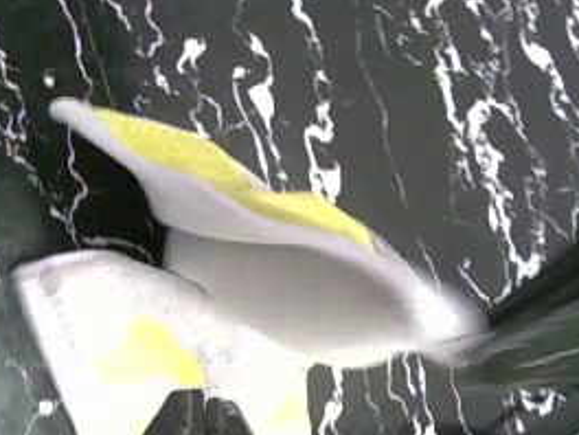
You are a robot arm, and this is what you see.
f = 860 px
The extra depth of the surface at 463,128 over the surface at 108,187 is 0.159 meters.
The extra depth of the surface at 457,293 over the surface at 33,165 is 0.162 meters.
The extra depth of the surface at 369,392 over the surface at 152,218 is 0.077 meters.
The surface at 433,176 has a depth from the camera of 0.546 meters.
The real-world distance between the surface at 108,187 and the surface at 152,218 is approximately 0.026 meters.
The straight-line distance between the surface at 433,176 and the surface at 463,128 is 0.044 meters.
